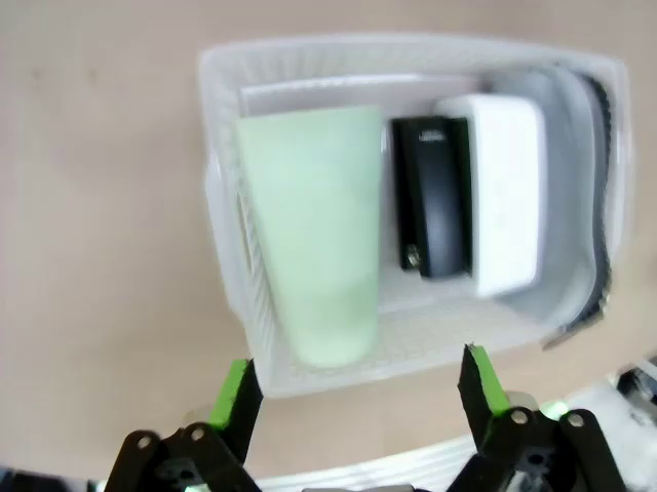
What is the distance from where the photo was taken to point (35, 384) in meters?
0.28

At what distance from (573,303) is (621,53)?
0.966 feet

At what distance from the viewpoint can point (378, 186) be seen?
0.22 metres

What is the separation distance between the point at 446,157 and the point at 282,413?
10.71 inches

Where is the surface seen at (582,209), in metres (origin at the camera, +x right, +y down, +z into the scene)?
(0.171, -0.038, 0.216)

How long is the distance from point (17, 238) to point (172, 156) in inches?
6.62

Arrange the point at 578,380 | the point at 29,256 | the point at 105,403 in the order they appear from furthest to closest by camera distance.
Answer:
the point at 578,380, the point at 105,403, the point at 29,256

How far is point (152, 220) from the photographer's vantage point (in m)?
0.26

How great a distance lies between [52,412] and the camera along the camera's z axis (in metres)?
0.29

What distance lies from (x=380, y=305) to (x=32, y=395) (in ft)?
1.24

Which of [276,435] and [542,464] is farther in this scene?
[276,435]

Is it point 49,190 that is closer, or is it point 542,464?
point 542,464

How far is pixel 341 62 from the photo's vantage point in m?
0.21

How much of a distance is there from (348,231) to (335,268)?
25 mm

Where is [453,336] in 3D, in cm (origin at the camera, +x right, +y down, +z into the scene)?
(9.4, 5.8, 28.2)

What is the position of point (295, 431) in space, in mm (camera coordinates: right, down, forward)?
(-41, 169, 348)

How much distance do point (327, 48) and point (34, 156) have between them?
24.8cm

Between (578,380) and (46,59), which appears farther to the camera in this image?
(578,380)

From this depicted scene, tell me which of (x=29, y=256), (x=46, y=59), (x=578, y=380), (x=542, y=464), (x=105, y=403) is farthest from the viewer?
(x=578, y=380)

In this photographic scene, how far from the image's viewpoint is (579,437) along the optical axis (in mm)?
79

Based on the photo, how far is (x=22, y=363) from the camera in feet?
0.89

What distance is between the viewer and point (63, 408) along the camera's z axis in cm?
29.4

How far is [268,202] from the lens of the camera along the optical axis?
0.21m
